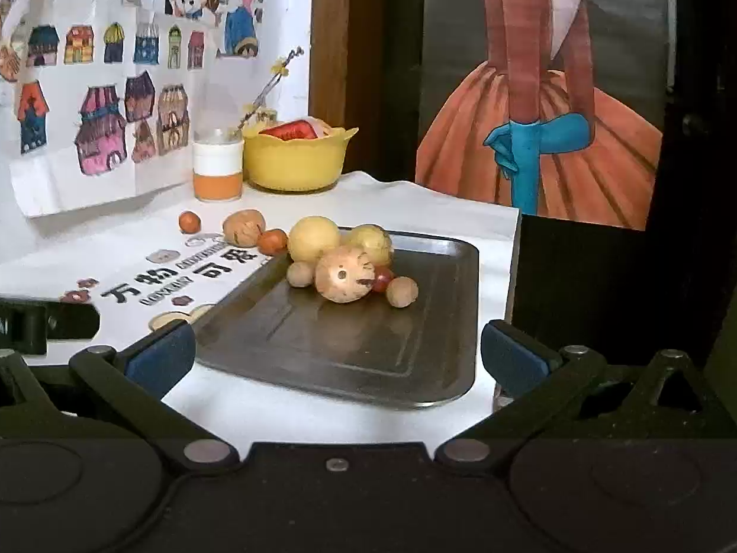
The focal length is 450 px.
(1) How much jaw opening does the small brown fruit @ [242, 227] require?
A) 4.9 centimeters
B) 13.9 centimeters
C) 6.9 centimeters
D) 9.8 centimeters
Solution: A) 4.9 centimeters
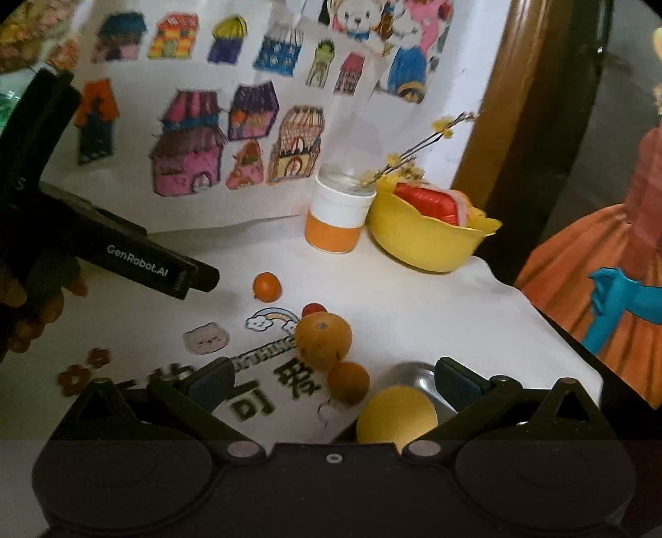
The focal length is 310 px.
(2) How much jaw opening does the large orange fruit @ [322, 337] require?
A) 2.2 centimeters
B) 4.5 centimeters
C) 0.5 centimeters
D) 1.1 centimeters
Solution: B) 4.5 centimeters
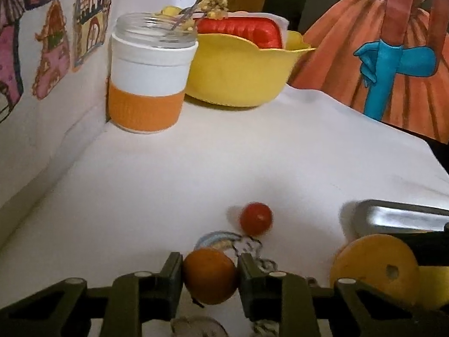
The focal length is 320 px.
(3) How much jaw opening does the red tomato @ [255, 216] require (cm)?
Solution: 2.3 centimeters.
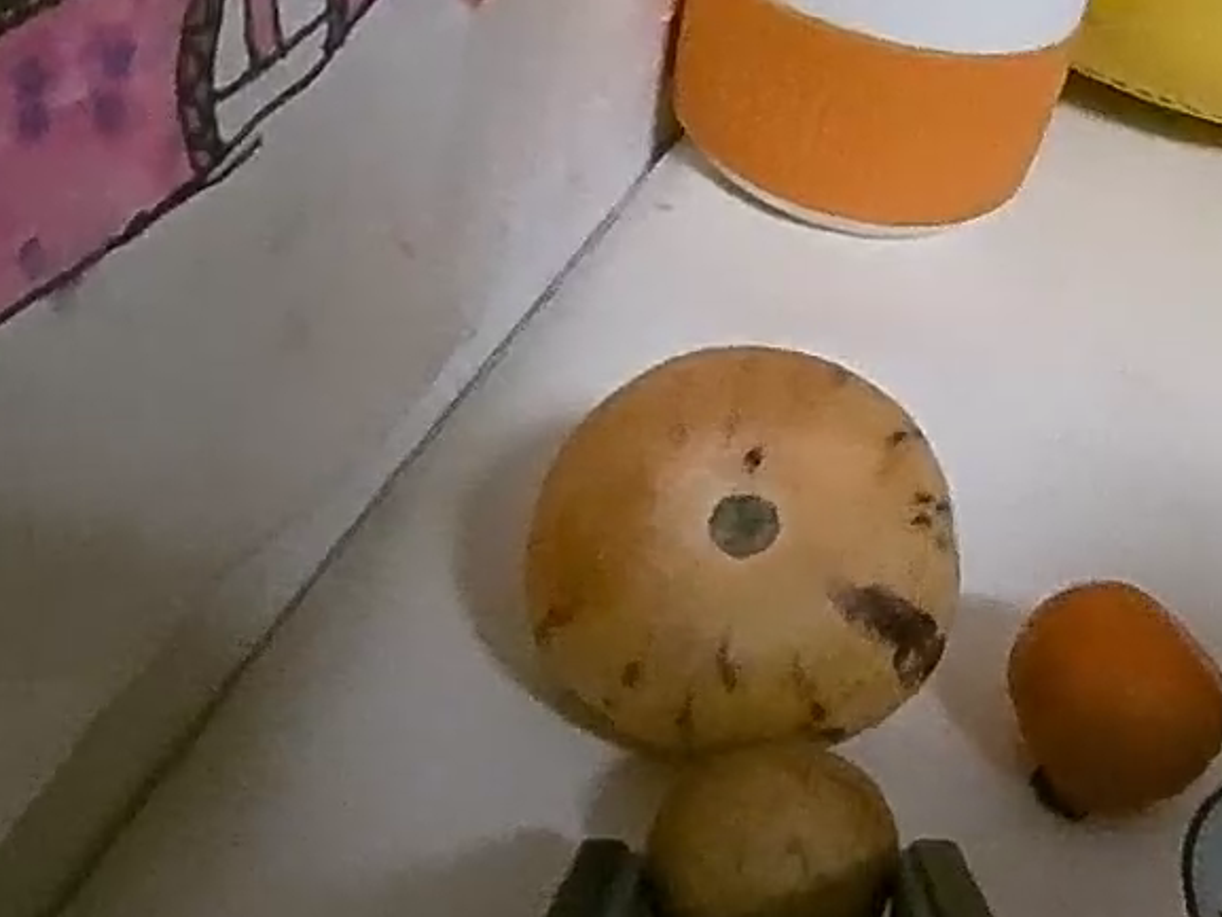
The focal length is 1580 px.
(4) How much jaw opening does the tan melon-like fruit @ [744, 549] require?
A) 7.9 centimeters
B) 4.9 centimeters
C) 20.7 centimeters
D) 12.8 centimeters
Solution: B) 4.9 centimeters
